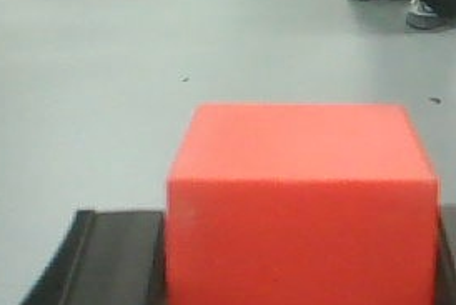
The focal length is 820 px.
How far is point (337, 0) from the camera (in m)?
2.796
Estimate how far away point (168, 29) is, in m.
2.675
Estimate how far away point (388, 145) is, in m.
0.108
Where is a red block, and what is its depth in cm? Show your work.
Position in the image: (303, 217)
Opposite edges: (167, 261), (435, 261)
Size in pixels = 435 - 167 = 268 px
Real size ~ 3.3 cm
Distance from the camera = focal length * real size / size in pixels = 820 * 3.3 / 268 = 10.1 cm
